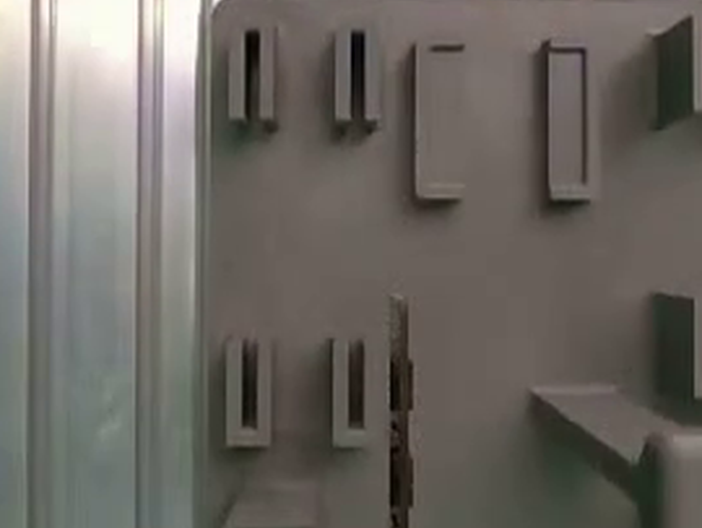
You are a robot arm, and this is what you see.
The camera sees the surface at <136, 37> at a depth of 37.4 cm.
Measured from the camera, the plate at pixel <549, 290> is 37.4 cm away.
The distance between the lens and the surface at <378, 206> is 37.2 cm.
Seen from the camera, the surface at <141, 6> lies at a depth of 37.4 cm.
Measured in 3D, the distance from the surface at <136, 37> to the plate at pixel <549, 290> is 17.6 cm.
